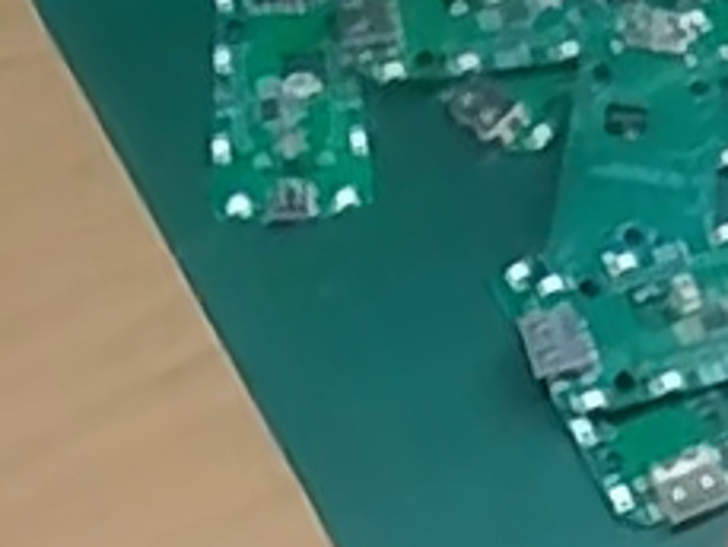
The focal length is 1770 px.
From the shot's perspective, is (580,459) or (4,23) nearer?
(580,459)

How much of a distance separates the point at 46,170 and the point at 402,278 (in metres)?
0.076

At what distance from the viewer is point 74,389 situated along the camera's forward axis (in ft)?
1.146

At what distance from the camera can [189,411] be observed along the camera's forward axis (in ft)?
1.127

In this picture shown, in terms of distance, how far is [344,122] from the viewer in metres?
0.371

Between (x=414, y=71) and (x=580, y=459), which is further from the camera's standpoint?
(x=414, y=71)

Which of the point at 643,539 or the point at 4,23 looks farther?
the point at 4,23

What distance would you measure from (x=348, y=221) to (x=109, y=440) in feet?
0.208

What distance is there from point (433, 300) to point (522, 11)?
68 millimetres

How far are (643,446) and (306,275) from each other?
0.076 meters

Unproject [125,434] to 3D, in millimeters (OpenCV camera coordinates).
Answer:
(-45, 30, 344)

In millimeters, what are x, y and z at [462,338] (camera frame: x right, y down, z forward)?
(20, 13, 352)

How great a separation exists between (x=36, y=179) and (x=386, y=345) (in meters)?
0.079

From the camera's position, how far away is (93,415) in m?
0.347

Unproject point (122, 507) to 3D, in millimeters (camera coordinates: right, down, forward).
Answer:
(-44, 43, 338)

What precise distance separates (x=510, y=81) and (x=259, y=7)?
5.7 centimetres

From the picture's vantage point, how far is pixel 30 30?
0.382 m

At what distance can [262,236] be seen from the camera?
0.361 meters

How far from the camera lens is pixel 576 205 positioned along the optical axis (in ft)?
1.166

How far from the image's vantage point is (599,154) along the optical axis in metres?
0.359

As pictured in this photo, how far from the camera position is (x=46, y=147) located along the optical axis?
370 mm
